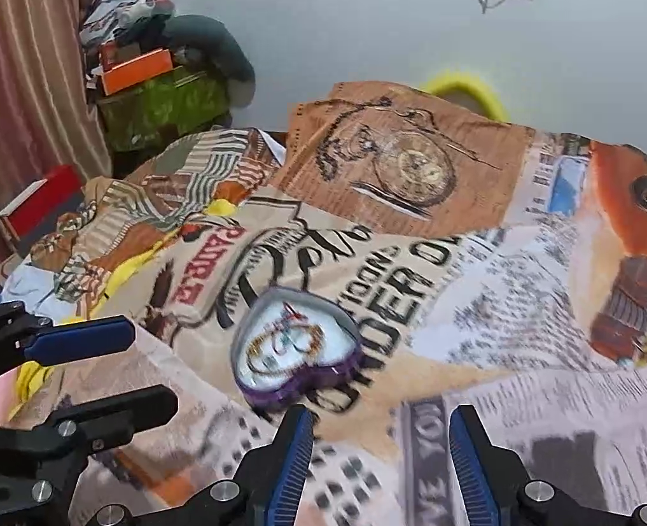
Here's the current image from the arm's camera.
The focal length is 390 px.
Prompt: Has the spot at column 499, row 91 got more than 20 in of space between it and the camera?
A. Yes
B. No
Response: A

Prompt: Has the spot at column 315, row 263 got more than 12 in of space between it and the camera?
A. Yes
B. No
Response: A

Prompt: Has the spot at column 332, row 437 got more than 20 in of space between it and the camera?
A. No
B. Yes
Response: A

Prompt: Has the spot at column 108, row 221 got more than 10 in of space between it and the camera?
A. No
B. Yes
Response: B

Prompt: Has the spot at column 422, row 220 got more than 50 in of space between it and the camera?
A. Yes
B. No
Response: B

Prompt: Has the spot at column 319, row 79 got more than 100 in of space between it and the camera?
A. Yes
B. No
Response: B

